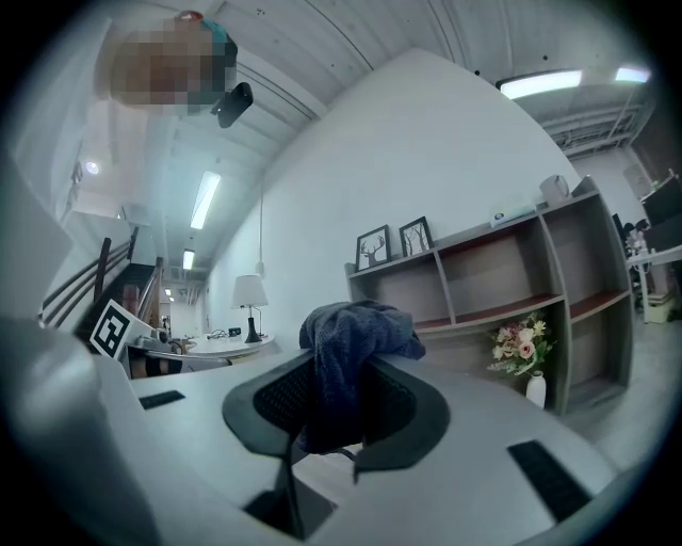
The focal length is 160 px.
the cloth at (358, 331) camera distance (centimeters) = 9.4
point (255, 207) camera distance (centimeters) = 170.4
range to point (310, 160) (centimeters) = 108.9
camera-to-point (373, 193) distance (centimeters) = 71.6
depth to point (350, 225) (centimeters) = 79.2
